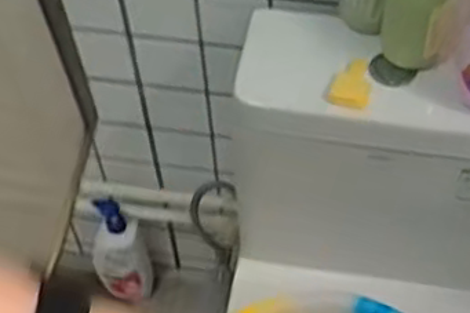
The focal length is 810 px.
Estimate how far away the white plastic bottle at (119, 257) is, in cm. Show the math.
Edges: (103, 197), (133, 303)
Actual size ≈ 20.4 cm
Size in pixels = √((133 - 103)² + (303 - 197)²) = 110 px
Distance from the camera = focal length · actual size / size in pixels = 810 · 20.4 / 110 = 150.2 cm
